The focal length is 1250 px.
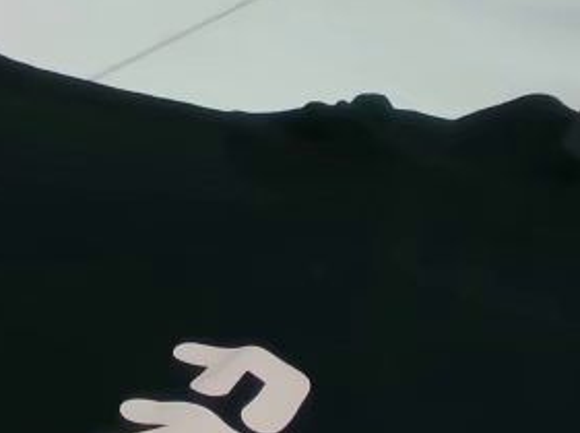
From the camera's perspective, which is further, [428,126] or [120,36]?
[120,36]

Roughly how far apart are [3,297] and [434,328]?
143mm

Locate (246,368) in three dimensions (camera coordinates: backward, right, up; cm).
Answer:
(-38.7, -1.3, -4.7)

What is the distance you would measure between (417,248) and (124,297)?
0.361 feet

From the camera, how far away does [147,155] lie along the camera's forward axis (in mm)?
525

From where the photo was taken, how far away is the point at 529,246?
46.4 centimetres

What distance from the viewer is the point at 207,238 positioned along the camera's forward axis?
46.1 centimetres

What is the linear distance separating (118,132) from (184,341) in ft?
0.563

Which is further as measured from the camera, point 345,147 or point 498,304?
point 345,147

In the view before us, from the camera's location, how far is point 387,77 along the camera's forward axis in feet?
2.086

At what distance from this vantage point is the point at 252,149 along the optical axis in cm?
53.3

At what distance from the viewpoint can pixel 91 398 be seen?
36.9 cm

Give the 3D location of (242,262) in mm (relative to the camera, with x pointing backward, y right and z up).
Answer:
(-446, -17, -17)

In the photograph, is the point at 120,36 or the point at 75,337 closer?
the point at 75,337

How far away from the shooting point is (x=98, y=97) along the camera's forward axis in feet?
1.913

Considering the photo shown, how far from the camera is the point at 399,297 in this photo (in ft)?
1.405

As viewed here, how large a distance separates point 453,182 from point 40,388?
206 mm

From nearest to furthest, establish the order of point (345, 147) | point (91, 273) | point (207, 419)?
1. point (207, 419)
2. point (91, 273)
3. point (345, 147)

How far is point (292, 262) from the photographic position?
447 millimetres

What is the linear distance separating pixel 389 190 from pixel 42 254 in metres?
0.141

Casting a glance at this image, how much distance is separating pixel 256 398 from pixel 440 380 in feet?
0.188

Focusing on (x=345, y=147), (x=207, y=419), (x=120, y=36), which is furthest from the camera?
(x=120, y=36)

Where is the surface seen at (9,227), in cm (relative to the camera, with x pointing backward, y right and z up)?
(-46.4, -10.5, -0.4)
